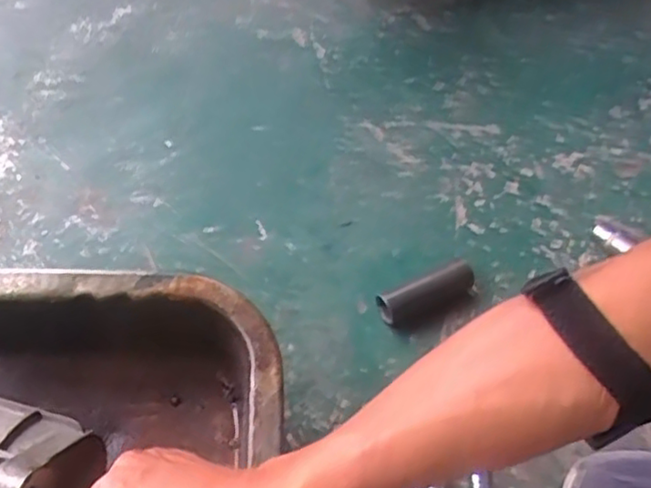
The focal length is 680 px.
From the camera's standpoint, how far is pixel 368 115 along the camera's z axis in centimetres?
65.1

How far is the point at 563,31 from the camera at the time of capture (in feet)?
2.366

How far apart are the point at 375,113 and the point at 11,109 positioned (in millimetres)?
341

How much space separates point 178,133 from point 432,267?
0.258 meters

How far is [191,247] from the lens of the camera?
0.577 meters

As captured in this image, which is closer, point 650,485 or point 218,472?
point 218,472

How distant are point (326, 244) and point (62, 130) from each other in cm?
26.5

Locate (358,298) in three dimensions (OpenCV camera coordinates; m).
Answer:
(0.028, 0.046, 0.577)

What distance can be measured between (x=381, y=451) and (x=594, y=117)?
51.0cm

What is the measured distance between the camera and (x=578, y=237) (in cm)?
62.0

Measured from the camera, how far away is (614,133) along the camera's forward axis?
2.269ft

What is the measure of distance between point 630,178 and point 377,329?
292mm

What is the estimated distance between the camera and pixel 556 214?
0.632 meters

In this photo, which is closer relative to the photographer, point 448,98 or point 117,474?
point 117,474

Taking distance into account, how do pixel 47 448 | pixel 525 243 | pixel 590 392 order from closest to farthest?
1. pixel 590 392
2. pixel 47 448
3. pixel 525 243

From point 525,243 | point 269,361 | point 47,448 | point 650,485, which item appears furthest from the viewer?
point 525,243

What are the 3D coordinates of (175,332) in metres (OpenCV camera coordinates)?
(-0.117, 0.069, 0.525)

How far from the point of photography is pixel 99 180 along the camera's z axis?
595 millimetres

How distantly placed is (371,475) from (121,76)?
477 mm

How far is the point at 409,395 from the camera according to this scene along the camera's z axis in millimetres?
334

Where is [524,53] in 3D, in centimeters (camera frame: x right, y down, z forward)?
(20.6, -19.7, 71.4)

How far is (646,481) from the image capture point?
19.20 inches

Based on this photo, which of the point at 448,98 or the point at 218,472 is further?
the point at 448,98
